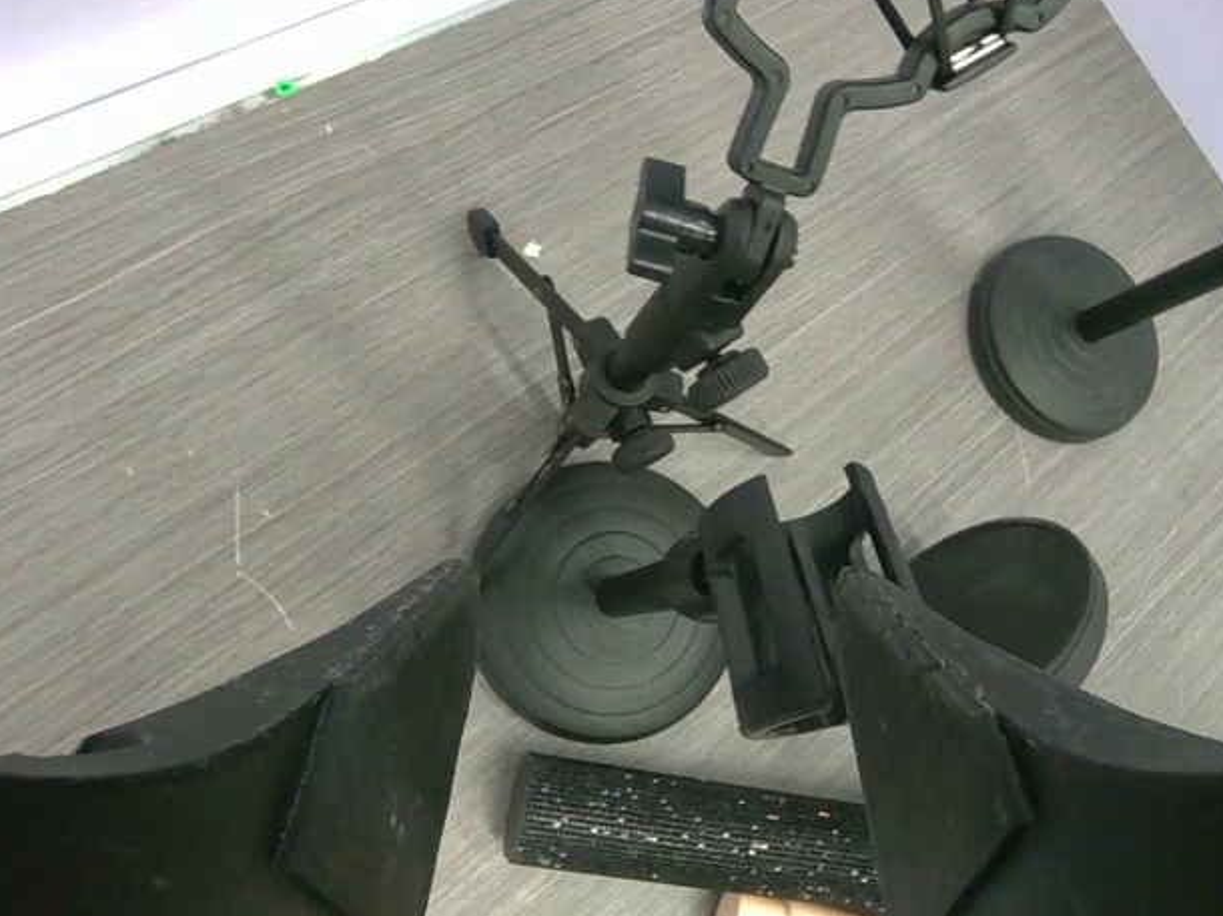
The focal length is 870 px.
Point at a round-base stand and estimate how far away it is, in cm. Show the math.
Location: (1067, 385)
Opposite edges: (1019, 242), (1103, 435)
Size in pixels = √((1103 - 1019)² + (435 - 242)²) = 210 px
Actual size ≈ 10.6 cm
Distance = focal length · actual size / size in pixels = 870 · 10.6 / 210 = 43.9 cm
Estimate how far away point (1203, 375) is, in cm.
47.8
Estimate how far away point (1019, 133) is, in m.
0.469
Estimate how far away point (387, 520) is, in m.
0.336
